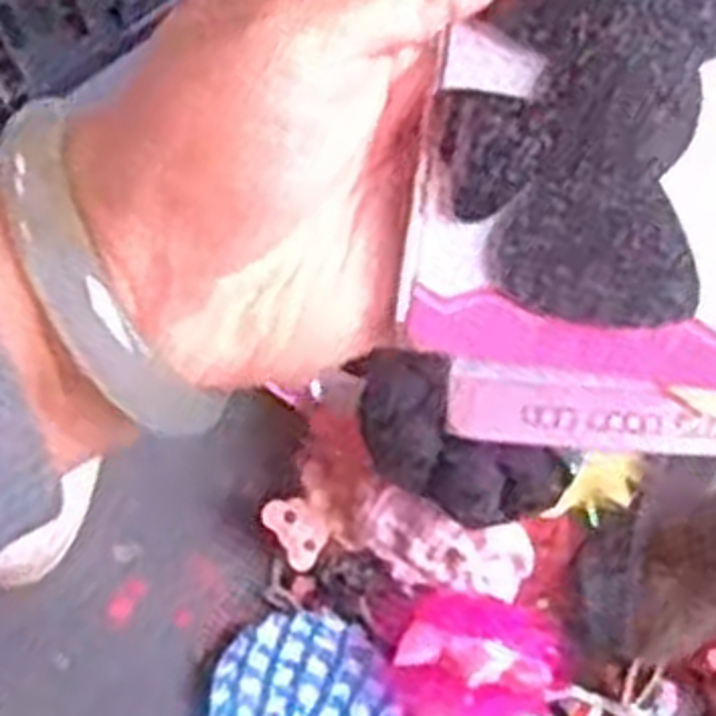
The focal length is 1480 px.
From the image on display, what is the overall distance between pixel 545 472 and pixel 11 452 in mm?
419

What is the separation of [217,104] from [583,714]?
1.809 ft

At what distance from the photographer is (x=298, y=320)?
30.2cm

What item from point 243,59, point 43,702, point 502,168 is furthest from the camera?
point 43,702

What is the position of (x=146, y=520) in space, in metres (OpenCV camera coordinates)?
(-0.113, 0.086, 0.803)

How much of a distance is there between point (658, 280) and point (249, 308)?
0.265 feet

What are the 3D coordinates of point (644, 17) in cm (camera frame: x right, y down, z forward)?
(5.6, -6.6, 28.2)

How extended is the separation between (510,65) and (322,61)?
4.4 cm

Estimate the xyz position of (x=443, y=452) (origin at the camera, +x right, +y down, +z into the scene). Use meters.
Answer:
(0.041, 0.044, 0.704)

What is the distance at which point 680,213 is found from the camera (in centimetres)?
28.3

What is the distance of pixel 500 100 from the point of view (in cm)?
29.2

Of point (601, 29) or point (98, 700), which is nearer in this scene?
point (601, 29)

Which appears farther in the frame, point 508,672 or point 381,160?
point 508,672

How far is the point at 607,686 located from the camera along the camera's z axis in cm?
74.6

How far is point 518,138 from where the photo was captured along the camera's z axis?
0.958ft

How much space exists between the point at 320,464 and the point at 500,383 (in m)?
0.48

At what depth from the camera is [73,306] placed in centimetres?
29.6

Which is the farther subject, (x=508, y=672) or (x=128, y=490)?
(x=128, y=490)

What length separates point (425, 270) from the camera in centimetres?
29.7

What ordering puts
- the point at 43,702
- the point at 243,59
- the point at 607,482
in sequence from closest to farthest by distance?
1. the point at 243,59
2. the point at 607,482
3. the point at 43,702

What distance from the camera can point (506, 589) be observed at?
2.437ft

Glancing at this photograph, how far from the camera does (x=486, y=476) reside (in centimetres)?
69.3

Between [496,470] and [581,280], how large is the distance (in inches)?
15.95
